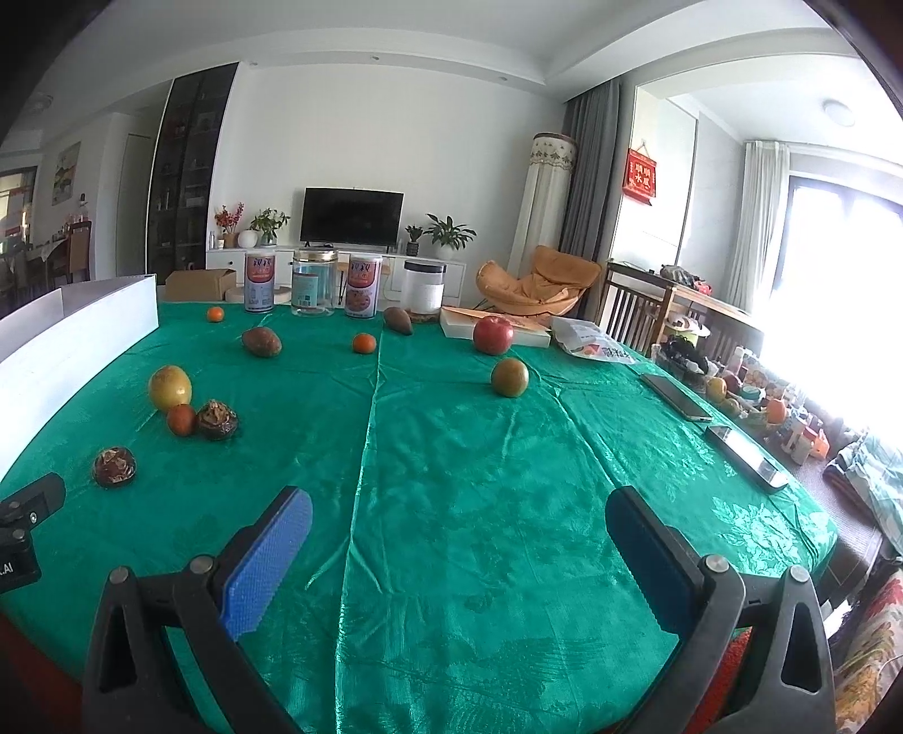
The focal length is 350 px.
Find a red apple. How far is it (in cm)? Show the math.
Pixel: (494, 332)
Endpoints: (473, 335), (513, 335)
Size in the image = 513 - 473 = 40 px
Physical size: about 6.5 cm
Distance = focal length * physical size / size in the image = 350 * 6.5 / 40 = 56.9 cm
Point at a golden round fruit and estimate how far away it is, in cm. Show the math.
Pixel: (509, 375)
Endpoints: (509, 358), (509, 397)
Size in the image = 397 - 358 = 39 px
Physical size: about 4.8 cm
Distance = focal length * physical size / size in the image = 350 * 4.8 / 39 = 43.1 cm
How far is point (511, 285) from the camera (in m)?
2.246
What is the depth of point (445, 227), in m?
2.664
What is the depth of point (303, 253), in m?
0.553
